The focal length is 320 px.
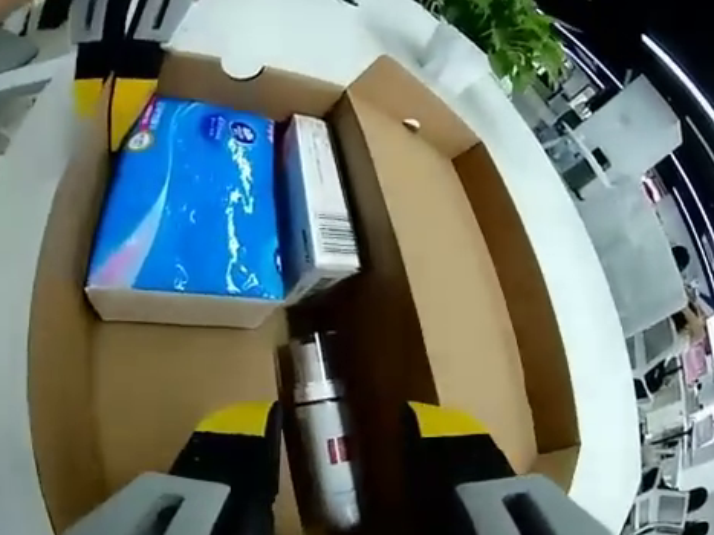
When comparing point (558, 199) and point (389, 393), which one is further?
point (558, 199)

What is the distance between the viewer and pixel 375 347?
0.538 feet

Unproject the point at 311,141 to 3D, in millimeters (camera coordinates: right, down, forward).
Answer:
(-29, -81, 195)

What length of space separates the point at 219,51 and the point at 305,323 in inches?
12.94

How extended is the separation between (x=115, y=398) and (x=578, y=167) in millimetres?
4241

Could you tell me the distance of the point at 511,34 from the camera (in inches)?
17.87

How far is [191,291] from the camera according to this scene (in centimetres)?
12.8

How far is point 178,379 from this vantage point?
15.1 cm

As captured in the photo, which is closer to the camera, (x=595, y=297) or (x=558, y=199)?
(x=595, y=297)

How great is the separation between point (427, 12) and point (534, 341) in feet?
5.606

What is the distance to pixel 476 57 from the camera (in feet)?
1.741

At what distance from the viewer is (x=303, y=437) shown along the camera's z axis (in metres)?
0.163

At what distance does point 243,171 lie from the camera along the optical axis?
0.168 metres

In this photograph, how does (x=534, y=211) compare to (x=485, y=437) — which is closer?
(x=485, y=437)

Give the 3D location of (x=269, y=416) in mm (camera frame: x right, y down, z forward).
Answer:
(-27, 48, 93)

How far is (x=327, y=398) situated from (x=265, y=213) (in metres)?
0.107

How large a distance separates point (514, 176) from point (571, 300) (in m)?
0.267

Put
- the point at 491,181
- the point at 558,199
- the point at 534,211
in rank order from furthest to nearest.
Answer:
1. the point at 558,199
2. the point at 534,211
3. the point at 491,181

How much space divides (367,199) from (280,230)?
0.057m

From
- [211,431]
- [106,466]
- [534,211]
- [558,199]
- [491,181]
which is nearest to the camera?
[211,431]

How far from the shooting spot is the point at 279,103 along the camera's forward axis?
195 millimetres

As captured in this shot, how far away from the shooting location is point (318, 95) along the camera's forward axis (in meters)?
0.199

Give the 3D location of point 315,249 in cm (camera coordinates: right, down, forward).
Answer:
(-2.1, -0.9, 16.2)
